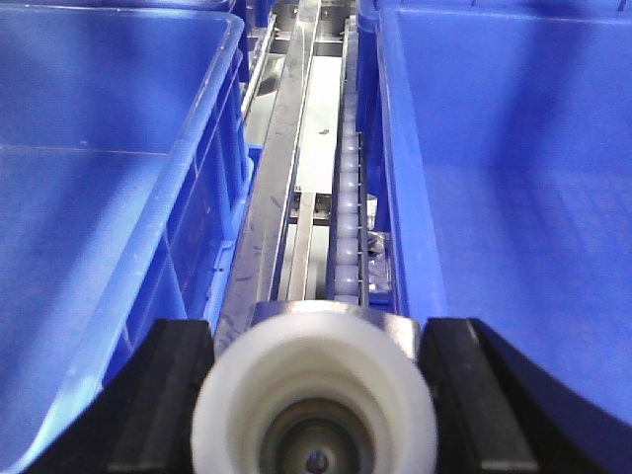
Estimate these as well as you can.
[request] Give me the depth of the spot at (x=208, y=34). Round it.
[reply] Depth: 18 inches.
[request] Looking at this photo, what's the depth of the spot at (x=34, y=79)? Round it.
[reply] Depth: 20 inches.
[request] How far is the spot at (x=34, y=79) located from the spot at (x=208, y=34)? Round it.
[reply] About 7 inches apart.
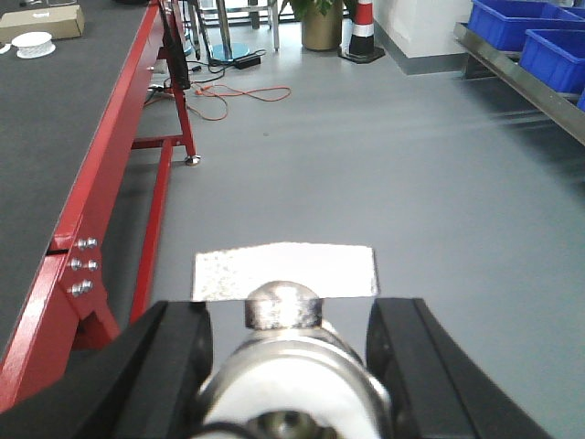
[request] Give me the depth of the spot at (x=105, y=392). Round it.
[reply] Depth: 3 inches.
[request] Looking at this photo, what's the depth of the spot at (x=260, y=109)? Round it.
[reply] Depth: 103 inches.
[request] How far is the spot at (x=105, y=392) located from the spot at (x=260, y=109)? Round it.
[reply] About 103 inches apart.
